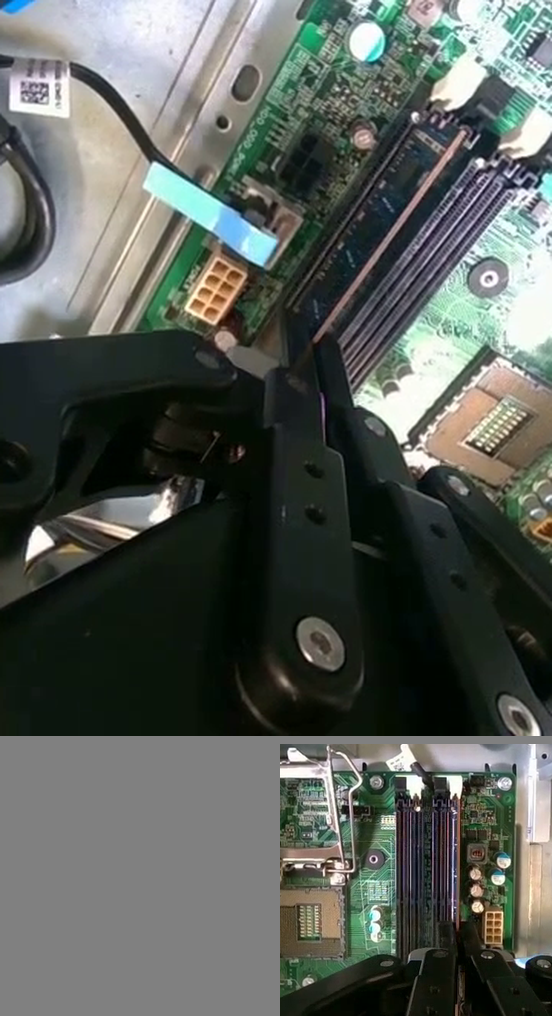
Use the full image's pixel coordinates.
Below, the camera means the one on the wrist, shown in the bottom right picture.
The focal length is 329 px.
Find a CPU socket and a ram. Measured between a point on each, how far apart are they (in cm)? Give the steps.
CPU socket: pixel (307, 921), depth ≈ 18.8 cm
Ram: pixel (457, 868), depth ≈ 17.2 cm
Gap in the image plane ≈ 9.1 cm
Depth gap = 18.8 − 17.2 = 1.6 cm
Total distance = √(gap in the image plane² + depth gap²) = √(9.1² + 1.6²) = 9.2 cm
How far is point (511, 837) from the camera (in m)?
0.186
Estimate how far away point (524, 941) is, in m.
0.202
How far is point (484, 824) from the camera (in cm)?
18.5
